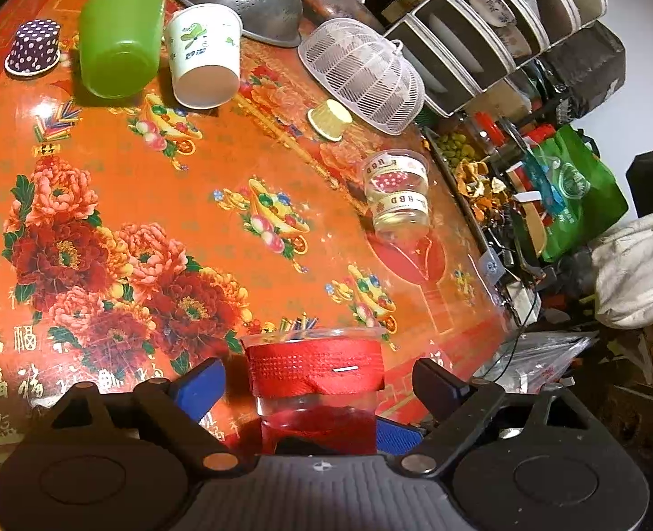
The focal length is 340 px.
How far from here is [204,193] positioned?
0.703 feet

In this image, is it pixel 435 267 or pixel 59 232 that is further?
pixel 435 267

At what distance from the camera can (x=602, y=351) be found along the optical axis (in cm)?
59.4

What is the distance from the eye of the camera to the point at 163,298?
0.541 ft

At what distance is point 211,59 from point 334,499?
0.26 m

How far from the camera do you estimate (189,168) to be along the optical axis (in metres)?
0.21

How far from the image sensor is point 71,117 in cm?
16.0

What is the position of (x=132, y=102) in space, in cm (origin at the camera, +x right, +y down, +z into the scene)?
(-14.5, -12.6, 20.1)

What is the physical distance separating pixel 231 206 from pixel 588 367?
2.814ft

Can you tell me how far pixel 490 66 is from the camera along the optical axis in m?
0.54

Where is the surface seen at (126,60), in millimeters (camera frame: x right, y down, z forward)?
(-127, -135, 157)

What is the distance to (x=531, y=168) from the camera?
912 millimetres

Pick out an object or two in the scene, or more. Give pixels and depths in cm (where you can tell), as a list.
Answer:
- purple dotted cup (33, 47)
- green cup (119, 39): 14.5 cm
- round table (148, 201): 18.1 cm
- white paper cup (204, 57): 19.5 cm
- small gold cup (329, 119): 33.8 cm
- white mesh cover (364, 74)

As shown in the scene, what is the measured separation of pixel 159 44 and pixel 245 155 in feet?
0.39

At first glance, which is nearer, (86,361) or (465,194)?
(86,361)

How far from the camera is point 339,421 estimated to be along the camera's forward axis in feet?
0.43

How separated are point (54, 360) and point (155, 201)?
11.2cm

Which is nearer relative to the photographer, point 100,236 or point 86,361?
point 86,361
